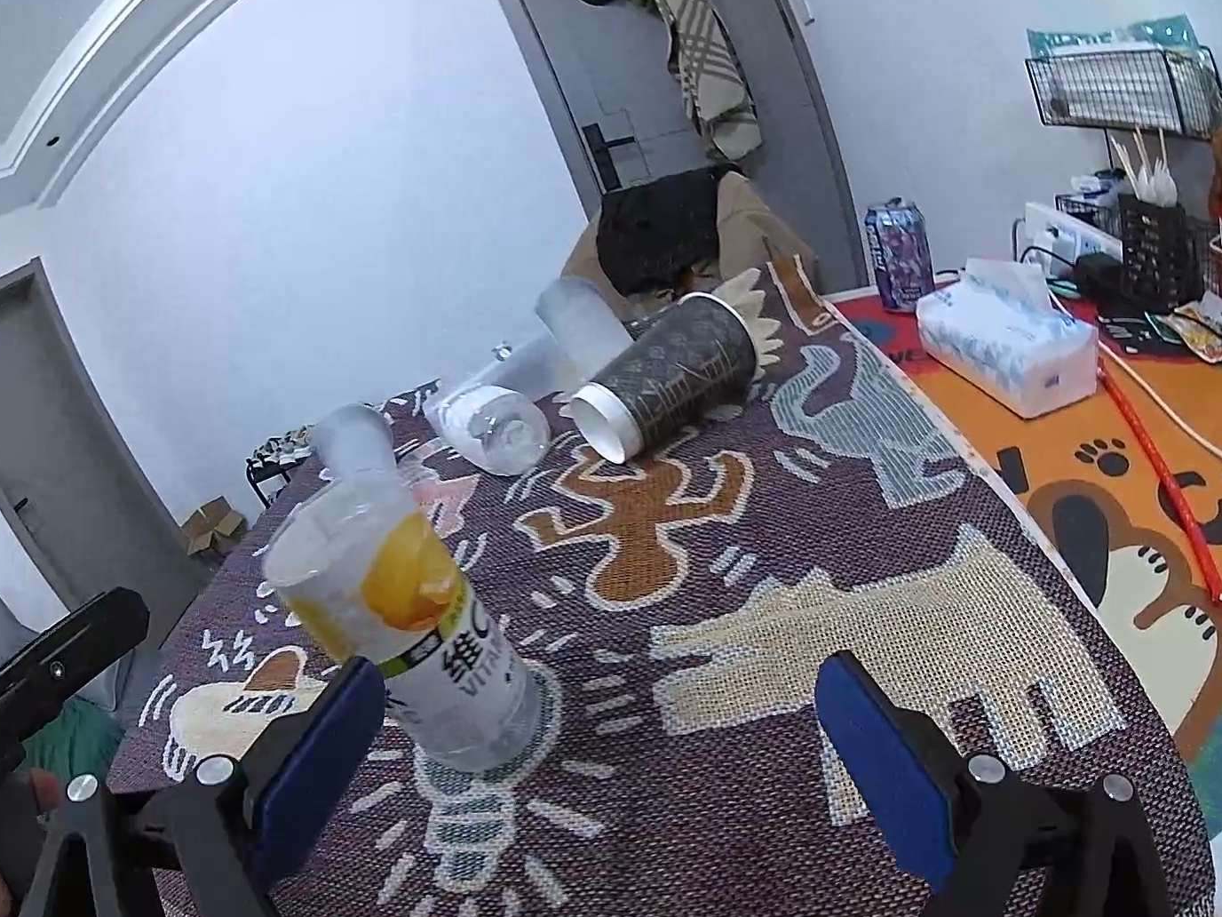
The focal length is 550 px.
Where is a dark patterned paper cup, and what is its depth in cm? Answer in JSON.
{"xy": [694, 357], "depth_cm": 39.2}
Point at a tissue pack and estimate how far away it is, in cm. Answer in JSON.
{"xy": [995, 325], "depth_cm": 29.6}
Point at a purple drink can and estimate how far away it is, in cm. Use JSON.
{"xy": [900, 258], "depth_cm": 44.8}
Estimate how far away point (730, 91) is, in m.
1.26
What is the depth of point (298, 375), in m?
2.01
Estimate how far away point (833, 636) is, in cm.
21.8
